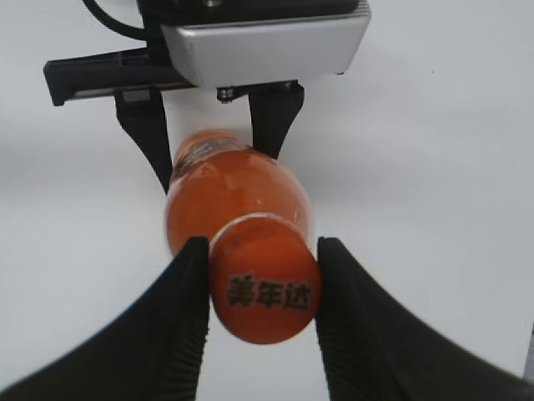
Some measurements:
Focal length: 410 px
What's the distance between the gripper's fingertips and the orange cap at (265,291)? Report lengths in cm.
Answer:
1.6 cm
